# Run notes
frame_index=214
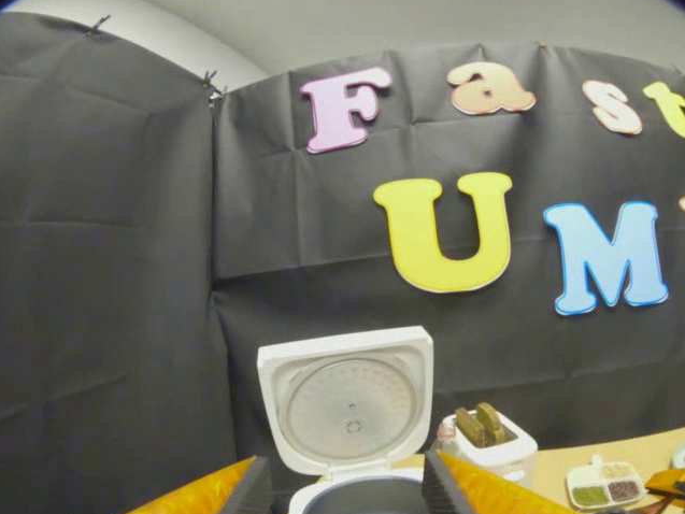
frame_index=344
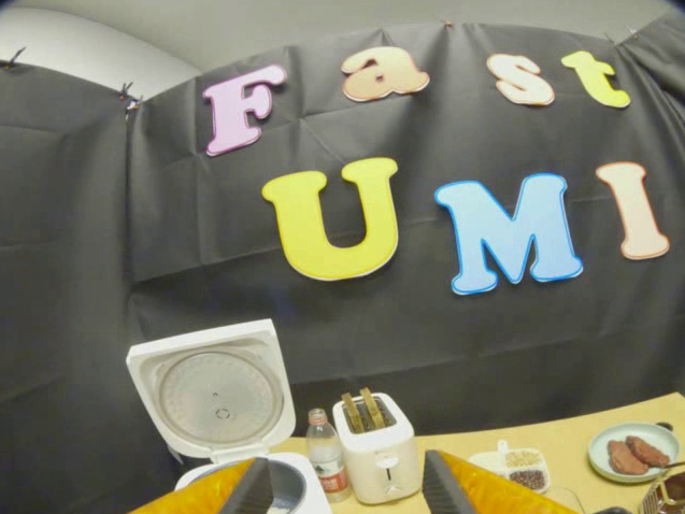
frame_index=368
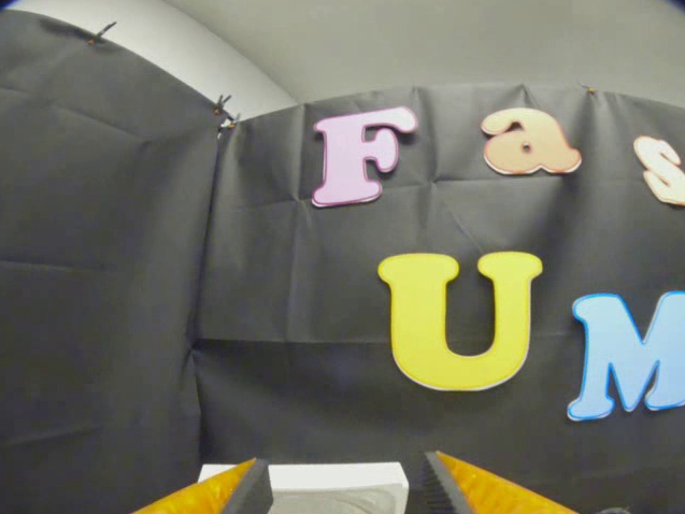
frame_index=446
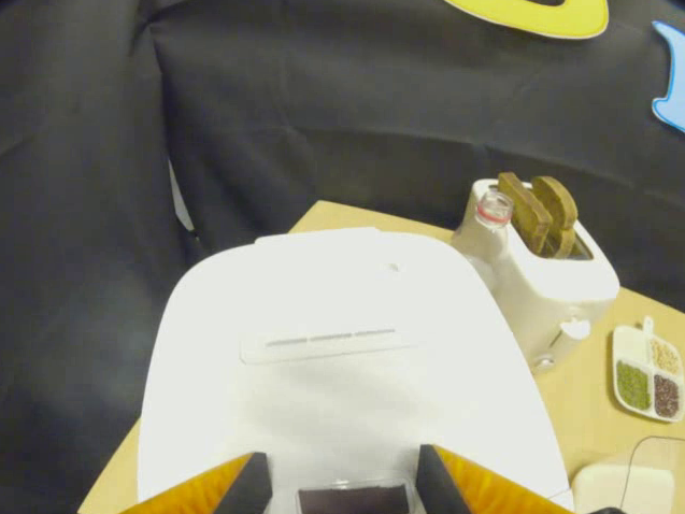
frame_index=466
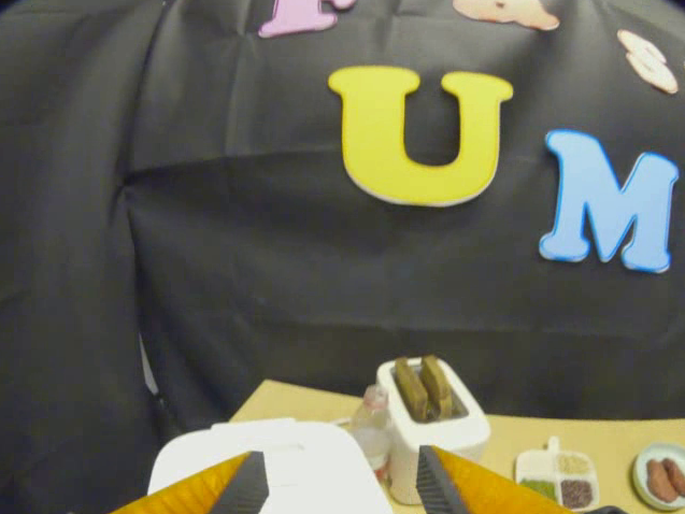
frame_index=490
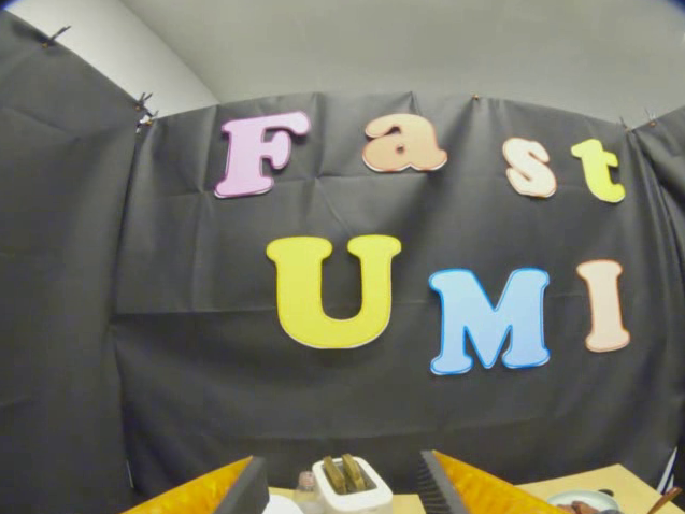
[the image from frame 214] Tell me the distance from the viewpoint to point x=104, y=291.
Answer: roughly 68.6 centimeters
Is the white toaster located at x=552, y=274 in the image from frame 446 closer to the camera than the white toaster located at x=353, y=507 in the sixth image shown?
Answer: yes
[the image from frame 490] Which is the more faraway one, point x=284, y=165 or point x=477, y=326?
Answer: point x=284, y=165
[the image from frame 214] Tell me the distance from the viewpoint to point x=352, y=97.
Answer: roughly 103.4 centimeters
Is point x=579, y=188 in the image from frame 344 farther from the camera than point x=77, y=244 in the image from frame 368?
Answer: yes
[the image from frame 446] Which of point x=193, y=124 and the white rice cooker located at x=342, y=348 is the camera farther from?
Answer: point x=193, y=124
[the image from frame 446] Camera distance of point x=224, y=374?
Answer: roughly 19.2 centimeters
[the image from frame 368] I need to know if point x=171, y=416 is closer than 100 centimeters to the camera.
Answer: yes
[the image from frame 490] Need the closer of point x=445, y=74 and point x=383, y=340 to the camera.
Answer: point x=383, y=340
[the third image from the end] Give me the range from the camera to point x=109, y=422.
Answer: roughly 66.1 centimeters
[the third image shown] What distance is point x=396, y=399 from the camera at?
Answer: roughly 70.0 centimeters
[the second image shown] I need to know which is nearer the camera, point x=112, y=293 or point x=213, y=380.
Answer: point x=213, y=380
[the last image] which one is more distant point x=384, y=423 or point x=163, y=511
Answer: point x=384, y=423
